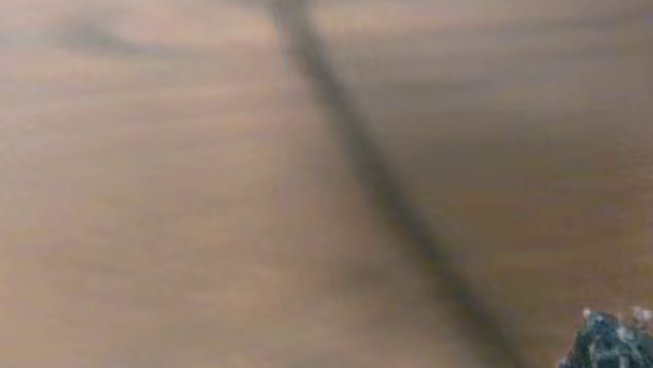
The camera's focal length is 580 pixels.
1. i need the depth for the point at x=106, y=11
29.9 cm.
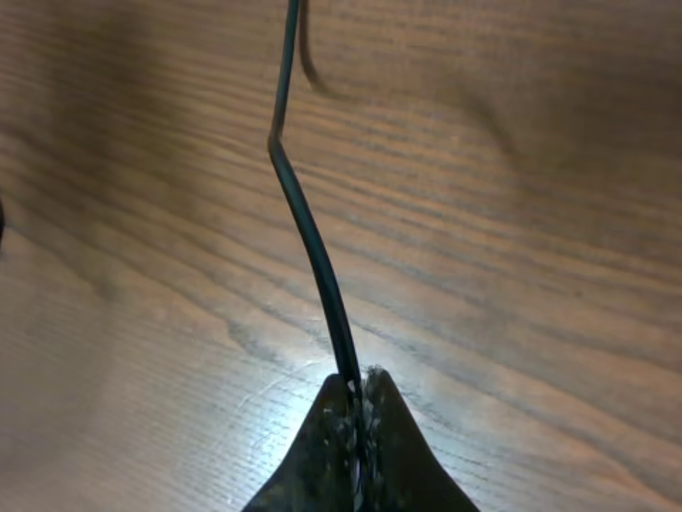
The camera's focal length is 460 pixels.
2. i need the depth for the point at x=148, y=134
23.2 cm.
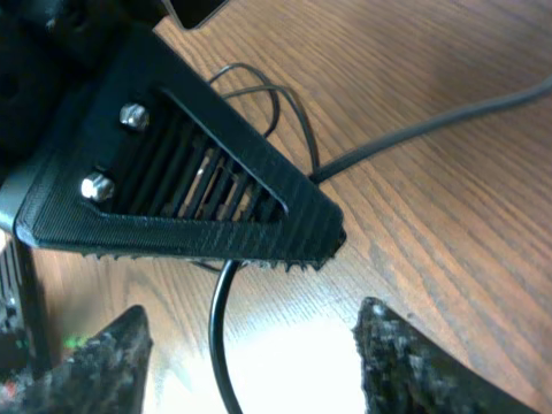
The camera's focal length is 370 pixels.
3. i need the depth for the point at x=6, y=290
51.3 cm.
